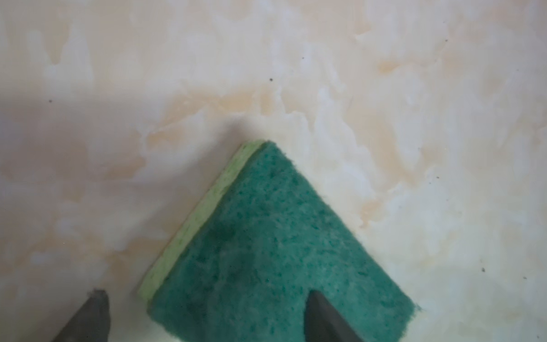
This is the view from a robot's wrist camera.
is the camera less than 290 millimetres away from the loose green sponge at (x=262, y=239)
Yep.
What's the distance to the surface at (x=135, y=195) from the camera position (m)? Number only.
0.106
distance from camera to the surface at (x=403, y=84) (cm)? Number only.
18.6
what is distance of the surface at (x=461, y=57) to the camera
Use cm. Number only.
21.7
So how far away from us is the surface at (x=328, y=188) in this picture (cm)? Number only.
16.1
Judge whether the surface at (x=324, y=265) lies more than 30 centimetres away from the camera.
Nope.
